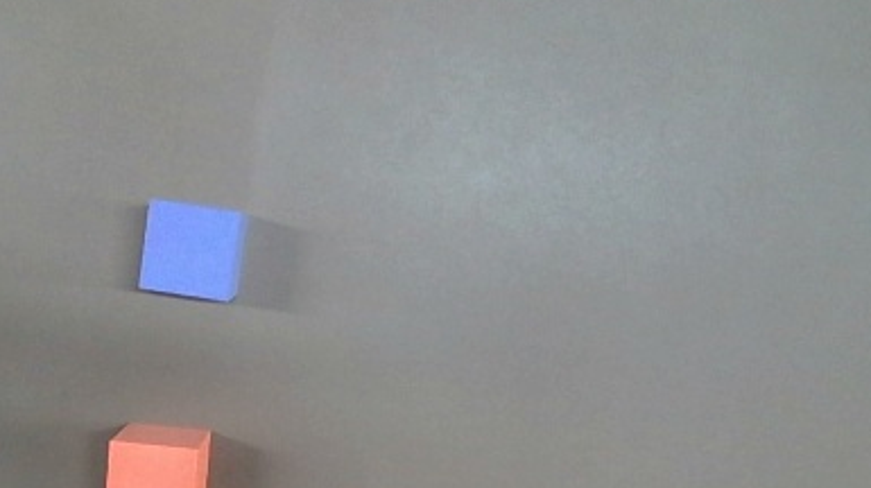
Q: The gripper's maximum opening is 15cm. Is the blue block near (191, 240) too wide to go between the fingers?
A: No
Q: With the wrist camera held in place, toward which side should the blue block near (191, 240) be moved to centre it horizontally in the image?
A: right
